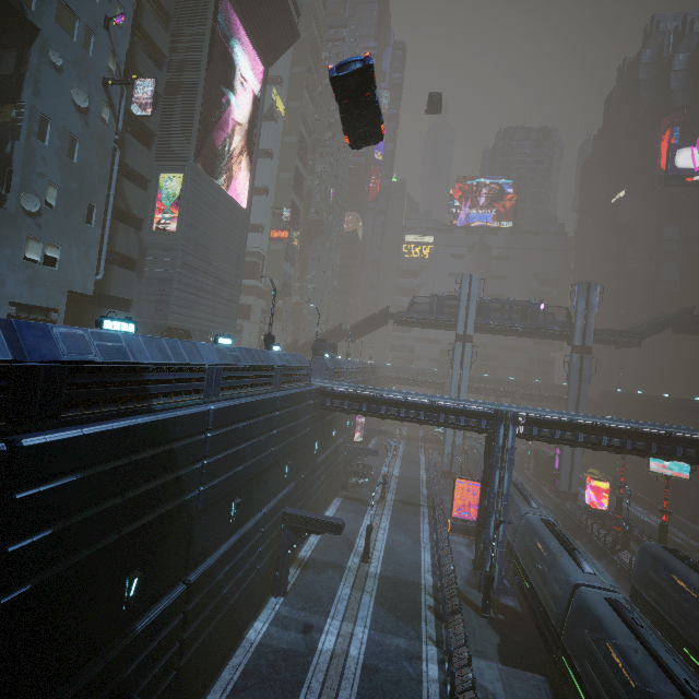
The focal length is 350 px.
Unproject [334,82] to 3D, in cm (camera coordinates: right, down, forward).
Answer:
(-54, -985, 1289)

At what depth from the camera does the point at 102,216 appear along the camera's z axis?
20969 mm

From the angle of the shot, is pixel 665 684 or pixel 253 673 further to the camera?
pixel 253 673

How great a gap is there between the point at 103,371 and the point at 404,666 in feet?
61.1

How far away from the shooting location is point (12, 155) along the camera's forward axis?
1680 centimetres

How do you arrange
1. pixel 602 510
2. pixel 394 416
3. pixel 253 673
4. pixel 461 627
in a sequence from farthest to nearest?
pixel 602 510 > pixel 394 416 > pixel 461 627 > pixel 253 673

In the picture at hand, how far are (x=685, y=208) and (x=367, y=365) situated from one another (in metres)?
71.4

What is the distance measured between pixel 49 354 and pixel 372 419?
55912 millimetres

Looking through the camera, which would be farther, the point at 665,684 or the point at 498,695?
the point at 498,695

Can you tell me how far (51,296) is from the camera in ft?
61.2

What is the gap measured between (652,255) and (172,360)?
92152mm

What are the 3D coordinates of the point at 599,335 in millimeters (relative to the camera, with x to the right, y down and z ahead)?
(31575, -1727, 44219)

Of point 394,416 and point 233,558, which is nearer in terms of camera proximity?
point 233,558

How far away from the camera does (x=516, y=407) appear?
2425 centimetres

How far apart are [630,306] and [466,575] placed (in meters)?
82.7

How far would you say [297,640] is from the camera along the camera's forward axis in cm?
1731

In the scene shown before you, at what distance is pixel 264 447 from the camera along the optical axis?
1684cm

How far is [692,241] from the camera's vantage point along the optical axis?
216 feet

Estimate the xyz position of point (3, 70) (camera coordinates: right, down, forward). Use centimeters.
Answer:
(-1720, -1389, 1739)

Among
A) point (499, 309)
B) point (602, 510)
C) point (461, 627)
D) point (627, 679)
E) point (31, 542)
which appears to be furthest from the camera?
point (499, 309)

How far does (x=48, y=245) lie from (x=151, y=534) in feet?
55.9

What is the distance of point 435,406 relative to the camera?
23.6 metres

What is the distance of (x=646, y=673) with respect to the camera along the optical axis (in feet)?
44.5
